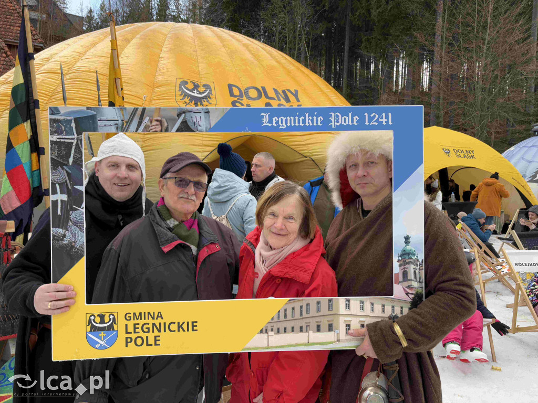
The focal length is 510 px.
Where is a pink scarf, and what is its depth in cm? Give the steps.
Pixel: (271, 257)
Opposite edges: (252, 290), (299, 236)
Apparent size = √((299 - 252)² + (290 - 236)²) = 72 px
Physical size ≈ 24.3 cm
Distance from the camera = focal length · physical size / apparent size = 510 · 24.3 / 72 = 172.1 cm
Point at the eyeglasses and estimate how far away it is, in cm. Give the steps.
Pixel: (187, 182)
Opposite edges: (163, 178), (206, 188)
Apparent size = √((206 - 163)² + (188 - 178)²) = 44 px
Physical size ≈ 15.0 cm
Distance from the camera = focal length · physical size / apparent size = 510 · 15.0 / 44 = 173.9 cm
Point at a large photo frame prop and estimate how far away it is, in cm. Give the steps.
Pixel: (246, 138)
Opposite edges: (52, 259), (421, 178)
Apparent size = √((421 - 52)² + (259 - 178)²) = 378 px
Physical size ≈ 120.4 cm
Distance from the camera = focal length · physical size / apparent size = 510 · 120.4 / 378 = 162.4 cm
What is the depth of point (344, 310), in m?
1.670
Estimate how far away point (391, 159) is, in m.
1.670
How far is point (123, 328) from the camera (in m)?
1.617
